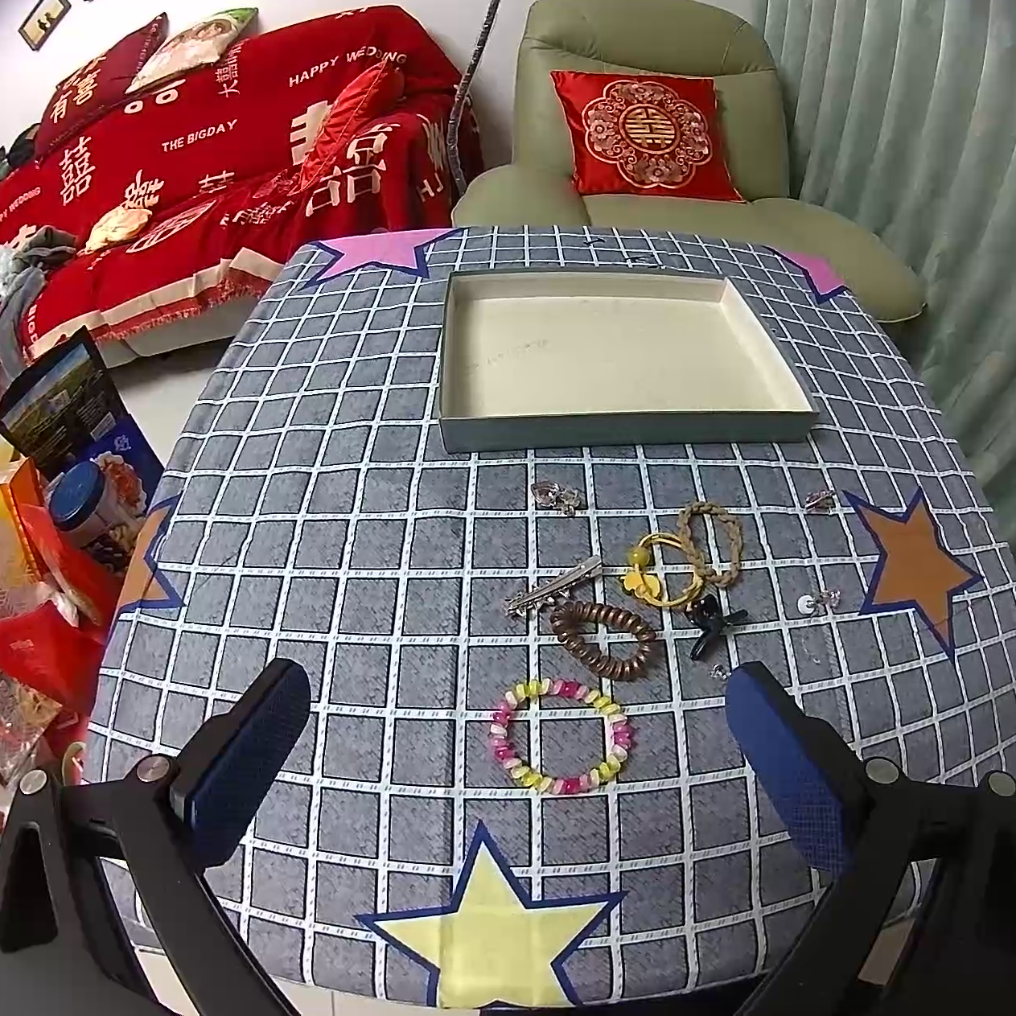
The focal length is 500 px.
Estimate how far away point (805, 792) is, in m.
0.066
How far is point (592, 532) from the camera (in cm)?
31.6
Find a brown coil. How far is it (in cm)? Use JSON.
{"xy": [565, 622], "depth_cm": 26.4}
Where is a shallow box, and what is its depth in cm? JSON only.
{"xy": [556, 356], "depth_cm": 41.5}
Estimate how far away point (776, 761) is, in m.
0.078
